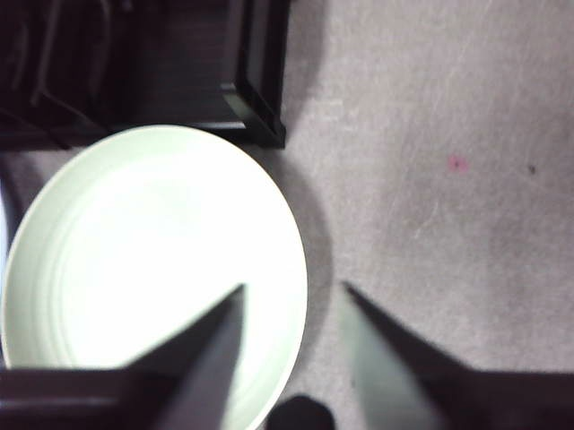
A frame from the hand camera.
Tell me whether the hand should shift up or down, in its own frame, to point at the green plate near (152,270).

down

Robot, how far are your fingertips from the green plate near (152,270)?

6.2 inches

